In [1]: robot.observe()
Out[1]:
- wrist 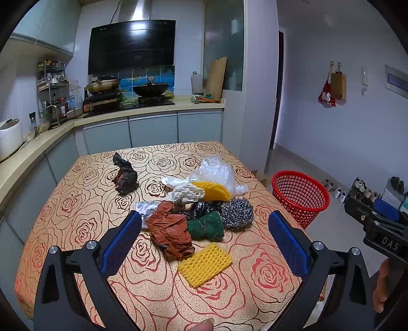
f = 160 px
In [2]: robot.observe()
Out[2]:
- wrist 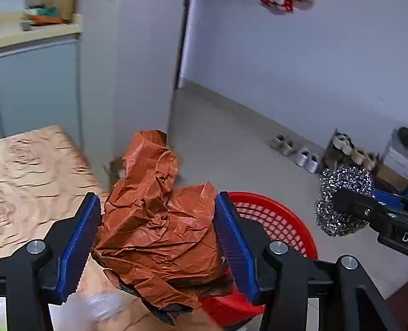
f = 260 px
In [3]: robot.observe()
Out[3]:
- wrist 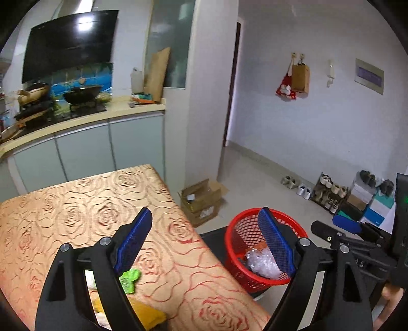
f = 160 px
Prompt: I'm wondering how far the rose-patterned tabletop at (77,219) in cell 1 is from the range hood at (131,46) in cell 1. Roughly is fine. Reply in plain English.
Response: Approximately 149 cm.

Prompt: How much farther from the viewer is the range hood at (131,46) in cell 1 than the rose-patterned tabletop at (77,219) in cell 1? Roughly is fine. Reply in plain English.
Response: Depth difference is 73 cm.

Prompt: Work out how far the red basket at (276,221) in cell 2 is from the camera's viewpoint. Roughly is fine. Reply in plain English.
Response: The depth is 42 cm.

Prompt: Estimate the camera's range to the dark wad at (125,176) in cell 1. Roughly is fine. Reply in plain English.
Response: The dark wad at (125,176) in cell 1 sits about 34 cm away.

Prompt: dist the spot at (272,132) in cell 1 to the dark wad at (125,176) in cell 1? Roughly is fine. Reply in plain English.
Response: It comes to 245 cm.

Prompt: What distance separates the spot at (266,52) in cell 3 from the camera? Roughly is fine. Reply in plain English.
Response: 150 cm from the camera.

